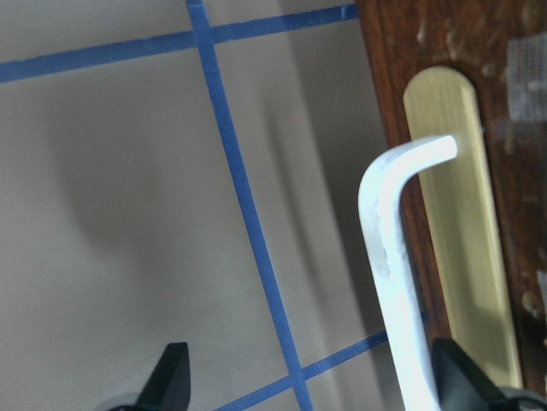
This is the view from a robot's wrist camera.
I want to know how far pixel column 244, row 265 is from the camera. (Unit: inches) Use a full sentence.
Pixel column 244, row 265 appears at a camera distance of 10.5 in.
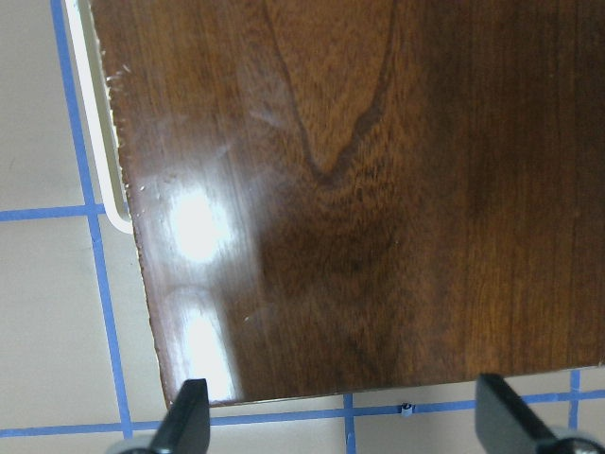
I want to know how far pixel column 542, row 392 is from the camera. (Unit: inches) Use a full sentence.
Pixel column 542, row 392 appears at a camera distance of 18.5 in.
